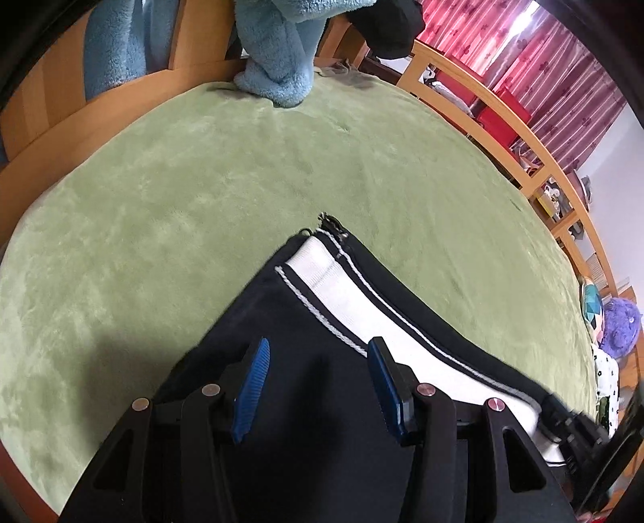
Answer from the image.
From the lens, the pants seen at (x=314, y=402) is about 13.0 centimetres away.
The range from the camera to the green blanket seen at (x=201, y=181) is 19.9 centimetres.
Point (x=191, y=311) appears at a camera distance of 14.6 centimetres.
